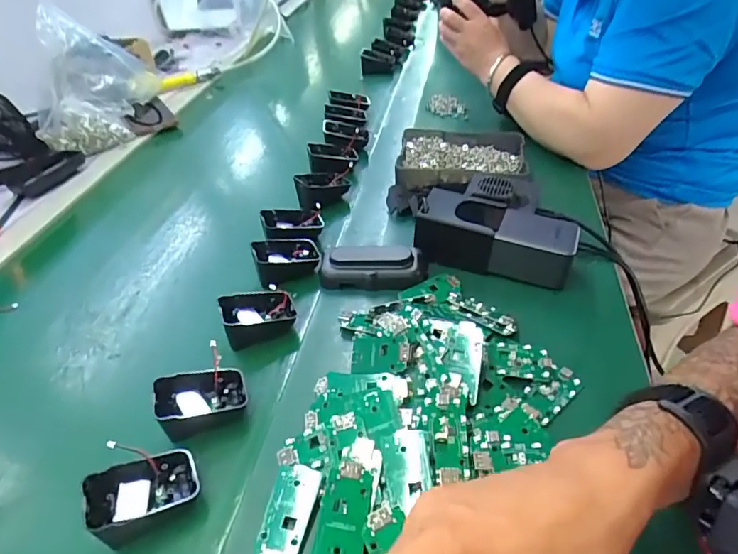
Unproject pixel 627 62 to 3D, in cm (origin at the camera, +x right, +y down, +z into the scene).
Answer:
(32.8, -27.1, 62.7)

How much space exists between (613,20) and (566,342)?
0.443 metres

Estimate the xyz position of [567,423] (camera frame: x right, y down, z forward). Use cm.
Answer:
(15.0, 11.1, 38.1)

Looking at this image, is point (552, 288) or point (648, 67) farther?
point (648, 67)

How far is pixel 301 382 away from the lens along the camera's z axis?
1.387 feet

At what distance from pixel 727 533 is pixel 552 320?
0.238 metres

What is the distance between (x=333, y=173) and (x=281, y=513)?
44.8 centimetres

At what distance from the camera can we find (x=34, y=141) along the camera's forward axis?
0.826 m

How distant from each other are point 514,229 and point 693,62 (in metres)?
0.347

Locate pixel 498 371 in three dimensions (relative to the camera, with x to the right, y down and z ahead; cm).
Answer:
(10.7, 7.7, 41.4)

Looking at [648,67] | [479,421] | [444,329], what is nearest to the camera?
[479,421]

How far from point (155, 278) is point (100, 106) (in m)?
0.436

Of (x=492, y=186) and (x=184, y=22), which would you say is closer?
(x=492, y=186)

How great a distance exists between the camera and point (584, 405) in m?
0.392

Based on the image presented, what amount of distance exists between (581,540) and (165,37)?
161.0 centimetres

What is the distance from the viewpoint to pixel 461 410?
37.1 cm

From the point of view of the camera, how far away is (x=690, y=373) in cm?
31.0

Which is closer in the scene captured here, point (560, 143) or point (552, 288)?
point (552, 288)

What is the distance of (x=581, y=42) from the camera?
72.6 centimetres

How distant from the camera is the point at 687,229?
28.84 inches

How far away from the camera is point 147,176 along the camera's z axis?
85.1 centimetres

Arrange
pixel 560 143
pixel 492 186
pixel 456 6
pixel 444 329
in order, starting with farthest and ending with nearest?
pixel 456 6 > pixel 560 143 > pixel 492 186 > pixel 444 329

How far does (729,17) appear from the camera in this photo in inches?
22.40
